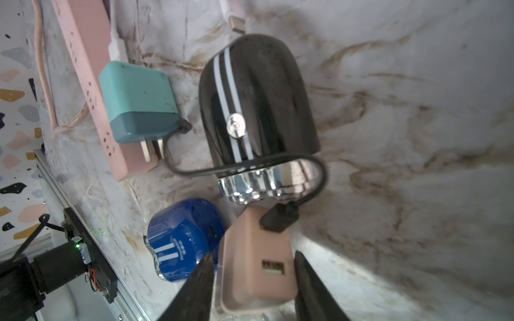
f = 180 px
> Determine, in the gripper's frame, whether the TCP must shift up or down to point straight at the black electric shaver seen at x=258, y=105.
up
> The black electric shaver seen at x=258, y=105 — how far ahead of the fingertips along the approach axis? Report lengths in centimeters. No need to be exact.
~1 centimeter
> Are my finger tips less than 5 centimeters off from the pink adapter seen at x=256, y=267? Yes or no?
yes
